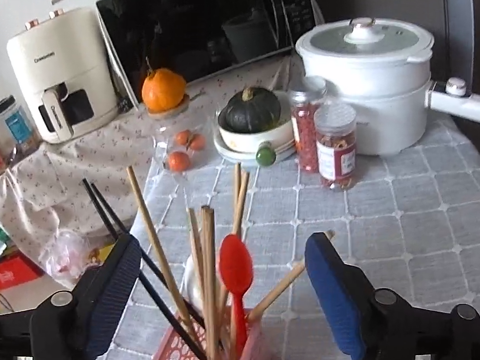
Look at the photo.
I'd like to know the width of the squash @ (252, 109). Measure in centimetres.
around 10.1 cm

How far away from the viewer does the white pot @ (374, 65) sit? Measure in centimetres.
around 34.7 cm

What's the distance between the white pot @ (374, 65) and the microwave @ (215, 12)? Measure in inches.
around 13.6 in

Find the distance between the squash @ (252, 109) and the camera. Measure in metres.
around 0.491 m

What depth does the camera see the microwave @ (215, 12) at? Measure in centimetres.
around 55.3 cm

